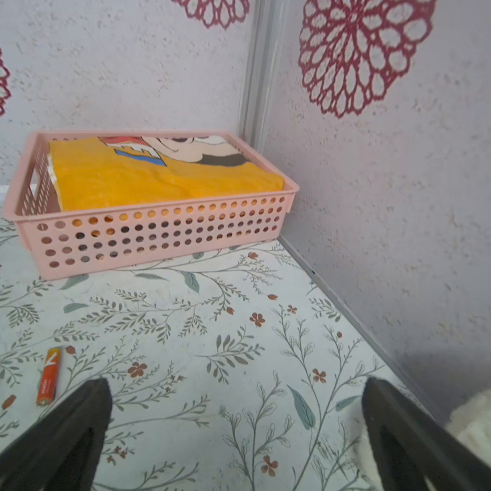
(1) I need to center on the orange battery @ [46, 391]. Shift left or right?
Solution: left
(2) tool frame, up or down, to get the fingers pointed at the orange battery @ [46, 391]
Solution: down
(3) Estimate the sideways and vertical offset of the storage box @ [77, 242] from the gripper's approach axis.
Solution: 17 centimetres to the left and 4 centimetres down
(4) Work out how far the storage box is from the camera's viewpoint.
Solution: 29 centimetres
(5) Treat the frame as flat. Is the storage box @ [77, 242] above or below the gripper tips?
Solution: above
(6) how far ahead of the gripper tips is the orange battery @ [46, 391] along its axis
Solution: 8 centimetres
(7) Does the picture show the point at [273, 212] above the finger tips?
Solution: yes
